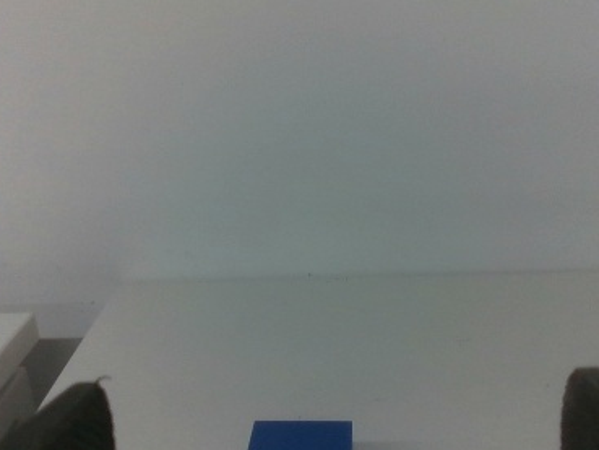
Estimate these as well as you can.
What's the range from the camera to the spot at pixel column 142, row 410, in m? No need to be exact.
0.48
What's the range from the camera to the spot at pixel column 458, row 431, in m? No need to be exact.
0.44
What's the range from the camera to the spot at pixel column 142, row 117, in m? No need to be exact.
0.62
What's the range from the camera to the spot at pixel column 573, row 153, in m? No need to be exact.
0.61
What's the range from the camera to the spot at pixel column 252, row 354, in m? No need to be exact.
0.54
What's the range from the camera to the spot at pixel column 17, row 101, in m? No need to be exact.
0.62
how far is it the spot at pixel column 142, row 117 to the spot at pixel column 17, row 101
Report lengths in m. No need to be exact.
0.10
